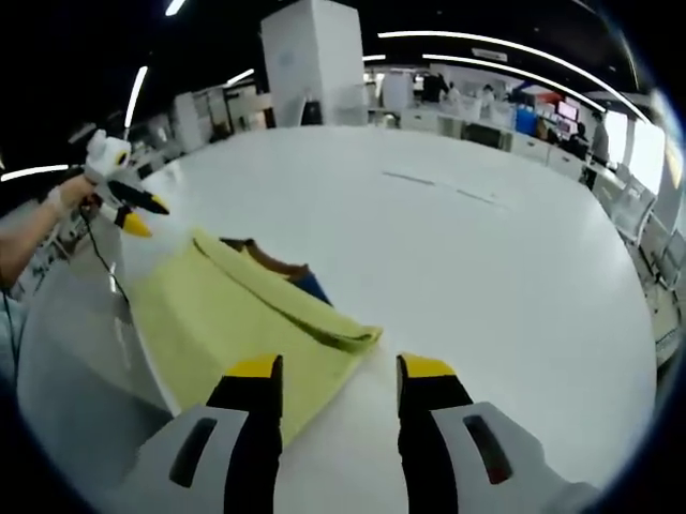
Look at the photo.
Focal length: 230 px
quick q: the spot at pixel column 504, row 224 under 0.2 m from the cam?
No
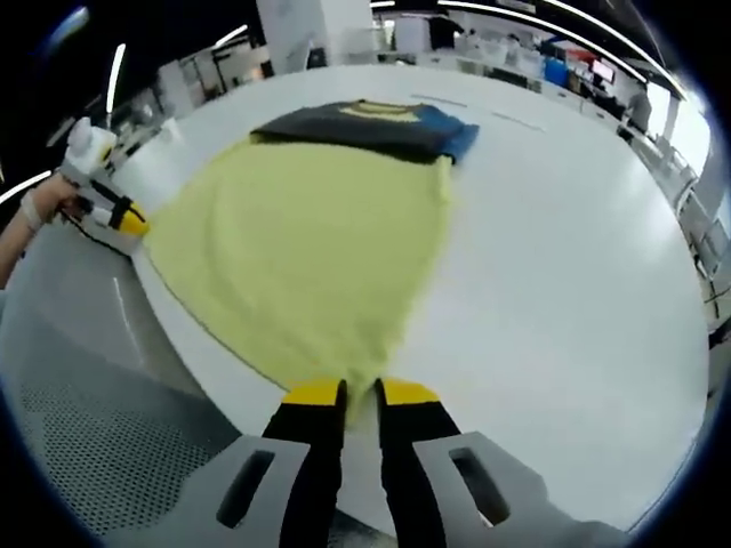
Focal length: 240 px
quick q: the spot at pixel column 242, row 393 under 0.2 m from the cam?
Yes
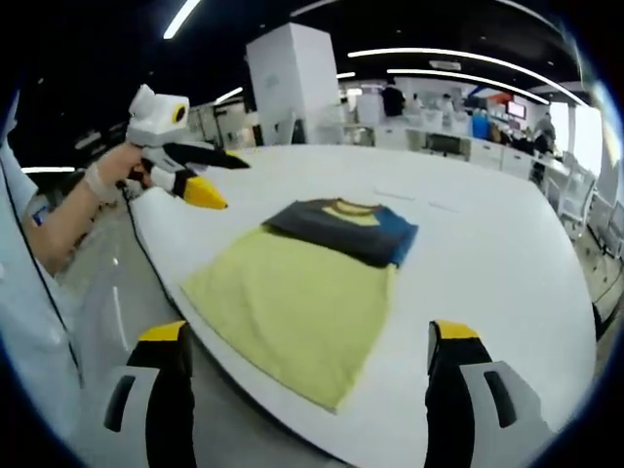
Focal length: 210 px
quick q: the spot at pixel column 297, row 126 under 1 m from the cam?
No
